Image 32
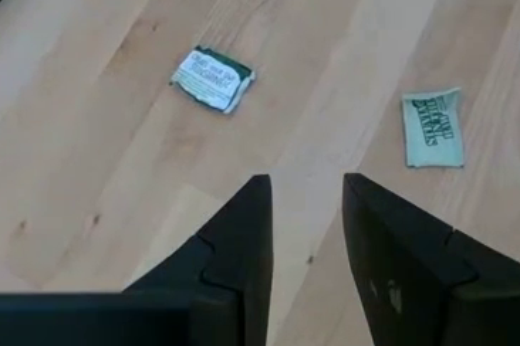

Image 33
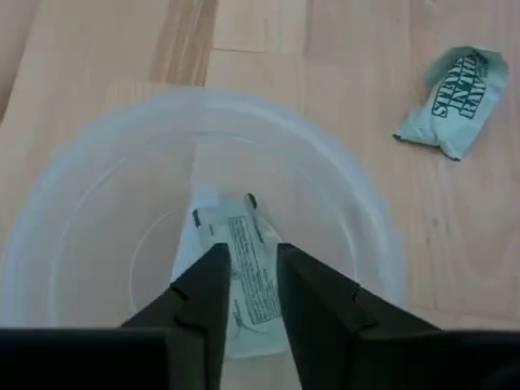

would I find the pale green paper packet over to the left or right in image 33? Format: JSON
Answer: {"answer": "right"}
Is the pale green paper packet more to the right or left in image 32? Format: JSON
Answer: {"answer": "right"}
